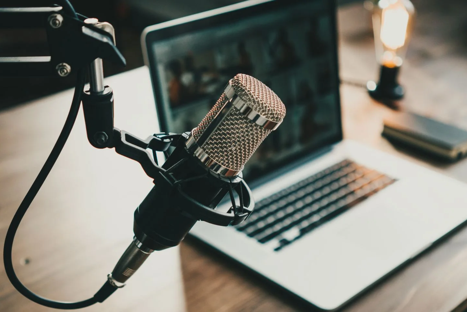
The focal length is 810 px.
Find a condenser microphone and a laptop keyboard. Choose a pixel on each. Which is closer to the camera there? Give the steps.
Condenser microphone: at (203, 173), depth: about 64.0 cm
Laptop keyboard: at (311, 203), depth: about 101.6 cm
Depths: 64.0 < 101.6
Answer: condenser microphone
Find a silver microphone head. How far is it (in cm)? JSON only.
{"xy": [236, 125], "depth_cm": 62.2}
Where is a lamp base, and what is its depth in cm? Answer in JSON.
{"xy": [386, 87], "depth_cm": 138.8}
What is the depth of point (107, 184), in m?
1.093
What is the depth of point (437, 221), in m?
0.973
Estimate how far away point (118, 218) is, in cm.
100.9
